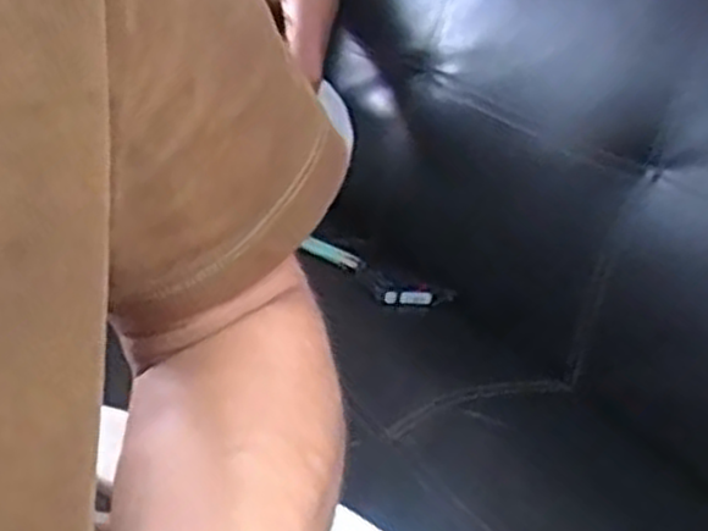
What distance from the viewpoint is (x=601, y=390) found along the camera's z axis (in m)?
0.957

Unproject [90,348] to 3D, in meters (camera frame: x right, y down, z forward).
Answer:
(-0.068, 0.021, 0.243)

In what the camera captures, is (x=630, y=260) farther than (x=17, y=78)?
Yes

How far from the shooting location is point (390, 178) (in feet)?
3.876

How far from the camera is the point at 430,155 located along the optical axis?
1.147 m

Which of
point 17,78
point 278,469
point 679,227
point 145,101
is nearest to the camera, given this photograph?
point 17,78

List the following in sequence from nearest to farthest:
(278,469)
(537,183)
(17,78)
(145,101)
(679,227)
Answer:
(17,78) → (145,101) → (278,469) → (679,227) → (537,183)

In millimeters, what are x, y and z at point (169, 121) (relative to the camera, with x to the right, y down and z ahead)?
(-53, -41, 269)

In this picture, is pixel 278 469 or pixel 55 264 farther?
pixel 278 469

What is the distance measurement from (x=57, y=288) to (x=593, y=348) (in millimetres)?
795

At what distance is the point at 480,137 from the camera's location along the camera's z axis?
109.2 centimetres

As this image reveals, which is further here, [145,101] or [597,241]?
[597,241]

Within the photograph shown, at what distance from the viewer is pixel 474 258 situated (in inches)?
42.43

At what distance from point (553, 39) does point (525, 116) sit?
0.086 meters

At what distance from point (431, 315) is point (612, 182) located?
264 mm

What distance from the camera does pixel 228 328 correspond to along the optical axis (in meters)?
0.341

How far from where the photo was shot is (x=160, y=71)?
262 millimetres

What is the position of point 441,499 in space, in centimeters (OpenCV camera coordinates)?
(6.8, 18.4, 76.1)

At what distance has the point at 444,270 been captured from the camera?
1.100 meters

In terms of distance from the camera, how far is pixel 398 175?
3.848 ft

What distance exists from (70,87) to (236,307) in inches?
5.12

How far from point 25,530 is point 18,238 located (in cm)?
7.5

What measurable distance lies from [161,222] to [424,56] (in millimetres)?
945
